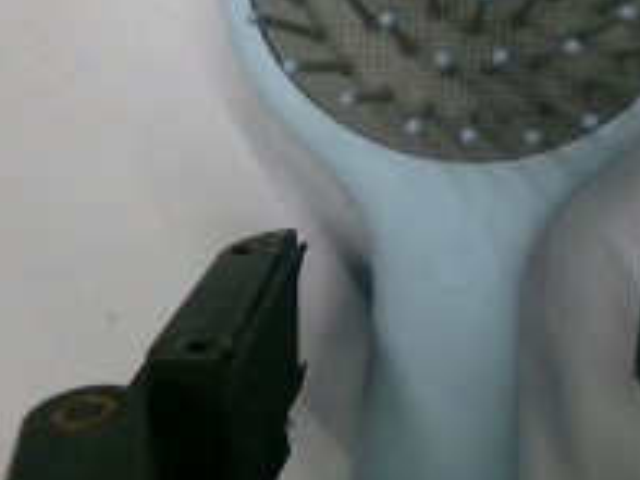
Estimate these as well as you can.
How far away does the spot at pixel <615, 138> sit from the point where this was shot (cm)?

The picture puts the spot at pixel <615, 138> at a depth of 8.1 cm.

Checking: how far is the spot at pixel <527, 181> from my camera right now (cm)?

From where the picture was taken, the spot at pixel <527, 181> is about 7.9 cm away.

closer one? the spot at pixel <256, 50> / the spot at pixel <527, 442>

Of the spot at pixel <256, 50> and the spot at pixel <527, 442>, the lower depth value goes to the spot at pixel <256, 50>.

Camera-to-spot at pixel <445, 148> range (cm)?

The distance between the lens and the spot at pixel <445, 148> is 7.9 cm.

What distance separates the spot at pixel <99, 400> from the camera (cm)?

Seen from the camera, the spot at pixel <99, 400> lies at a depth of 6.6 cm.

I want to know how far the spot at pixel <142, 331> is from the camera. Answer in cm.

From the viewpoint of this photo, the spot at pixel <142, 331> is 11.7 cm away.

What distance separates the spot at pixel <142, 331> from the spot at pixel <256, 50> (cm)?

The spot at pixel <142, 331> and the spot at pixel <256, 50> sit about 5.4 cm from each other.

